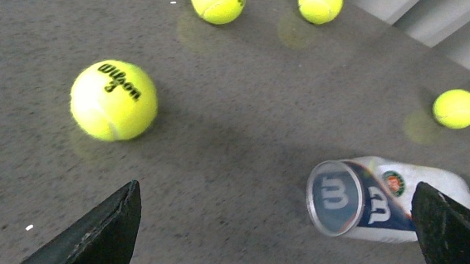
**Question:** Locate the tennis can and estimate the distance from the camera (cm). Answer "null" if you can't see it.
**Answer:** <384, 200>, 32 cm

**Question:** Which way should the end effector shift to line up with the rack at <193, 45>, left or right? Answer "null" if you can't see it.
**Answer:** null

